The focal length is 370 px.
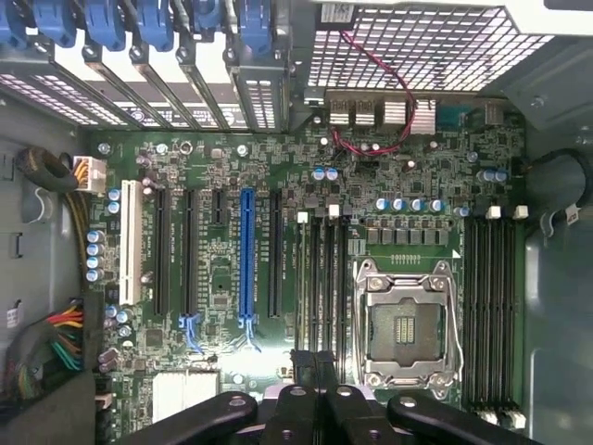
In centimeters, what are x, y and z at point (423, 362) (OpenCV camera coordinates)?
(9.5, 10.1, 26.9)

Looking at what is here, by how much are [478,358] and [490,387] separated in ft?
0.081

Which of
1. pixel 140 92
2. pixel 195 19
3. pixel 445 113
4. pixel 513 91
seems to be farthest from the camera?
pixel 445 113

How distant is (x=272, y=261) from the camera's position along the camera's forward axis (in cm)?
26.9

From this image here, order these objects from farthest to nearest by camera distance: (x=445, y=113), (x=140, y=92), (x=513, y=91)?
1. (x=445, y=113)
2. (x=513, y=91)
3. (x=140, y=92)

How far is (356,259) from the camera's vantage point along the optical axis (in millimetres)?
273

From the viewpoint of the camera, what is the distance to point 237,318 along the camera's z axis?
0.885ft

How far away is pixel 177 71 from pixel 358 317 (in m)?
0.200

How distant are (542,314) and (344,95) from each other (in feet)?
0.696

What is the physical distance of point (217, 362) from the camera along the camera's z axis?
26.9 centimetres

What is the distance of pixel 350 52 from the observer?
0.189 meters

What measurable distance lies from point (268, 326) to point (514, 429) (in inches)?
8.01

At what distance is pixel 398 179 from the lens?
0.904ft

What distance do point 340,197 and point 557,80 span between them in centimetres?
14.5

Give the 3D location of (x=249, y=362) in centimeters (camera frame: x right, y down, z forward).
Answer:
(-3.4, 10.0, 26.9)

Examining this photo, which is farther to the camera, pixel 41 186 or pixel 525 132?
pixel 525 132

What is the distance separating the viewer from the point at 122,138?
27.0cm

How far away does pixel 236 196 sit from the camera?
0.892 ft

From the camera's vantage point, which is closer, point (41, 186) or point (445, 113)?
point (41, 186)

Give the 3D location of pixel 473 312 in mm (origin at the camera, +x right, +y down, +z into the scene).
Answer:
(135, 65, 274)

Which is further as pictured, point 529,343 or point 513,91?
point 529,343

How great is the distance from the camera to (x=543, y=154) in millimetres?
258

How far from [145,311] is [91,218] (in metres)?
0.080
